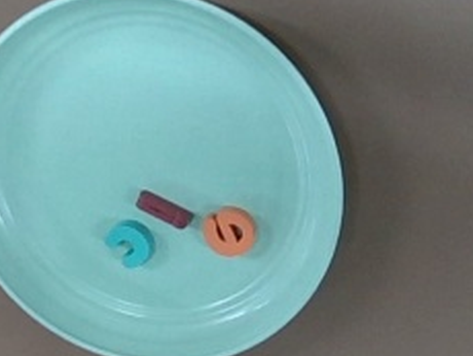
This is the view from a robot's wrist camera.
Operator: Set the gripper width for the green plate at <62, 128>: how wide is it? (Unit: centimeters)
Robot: 19.6 cm
